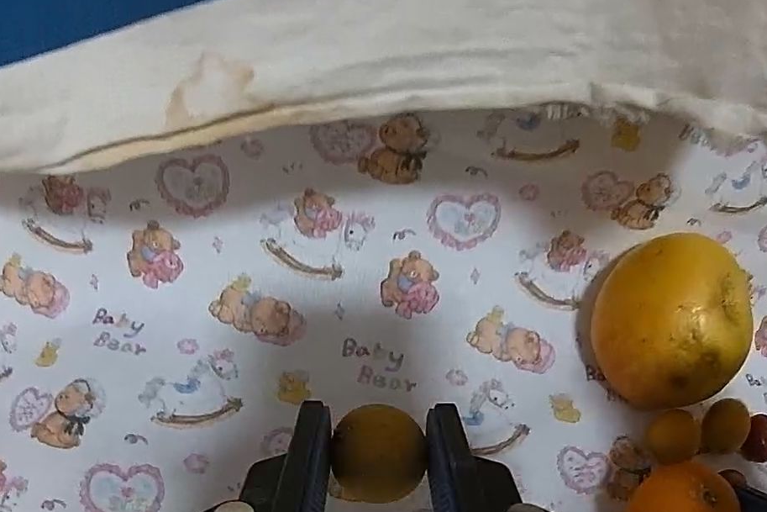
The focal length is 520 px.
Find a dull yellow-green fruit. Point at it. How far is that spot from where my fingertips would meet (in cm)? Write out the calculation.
Where the fingertips would meet: at (370, 417), depth ≈ 13.1 cm
Dull yellow-green fruit: at (376, 460), depth ≈ 10.6 cm
Ahead = object depth - fingertip depth = 10.6 - 13.1 = -2.5 cm
Right of the fingertips ≈ 0.1 cm
Down from the fingertips ≈ 0.3 cm
Distance = √(ahead² + right² + down²) = √((-2.5)² + 0.1² + 0.3²) = 2.5 cm
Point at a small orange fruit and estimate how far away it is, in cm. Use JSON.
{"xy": [690, 498], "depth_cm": 15.8}
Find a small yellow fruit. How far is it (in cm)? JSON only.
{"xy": [670, 437], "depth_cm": 21.0}
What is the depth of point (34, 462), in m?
0.180
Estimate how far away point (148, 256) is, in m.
0.246
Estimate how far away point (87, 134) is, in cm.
14.1
